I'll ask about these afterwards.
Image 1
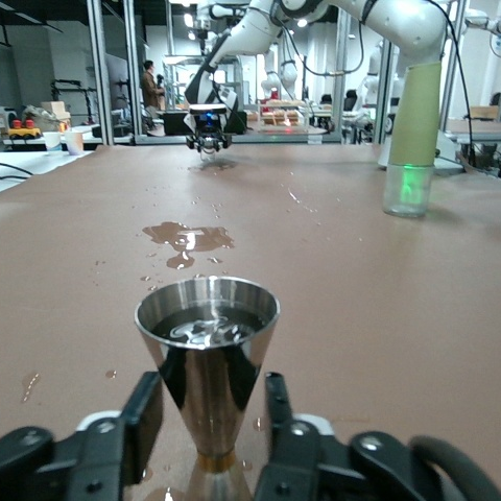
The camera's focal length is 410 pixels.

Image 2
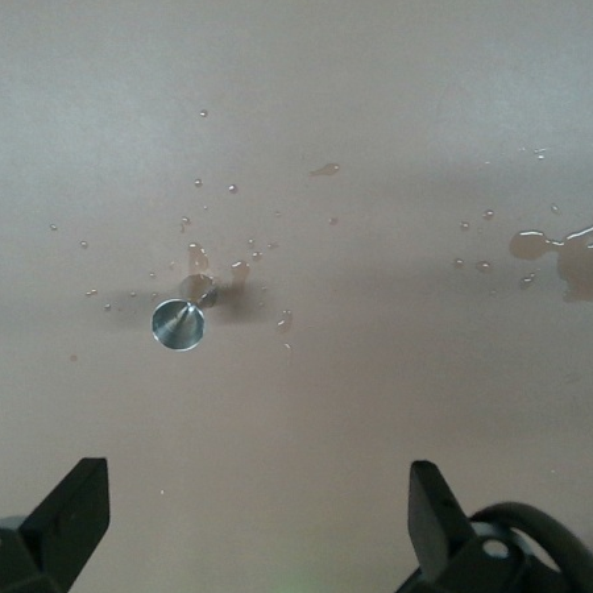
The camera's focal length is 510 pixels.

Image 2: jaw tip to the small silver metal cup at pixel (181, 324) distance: 311 millimeters
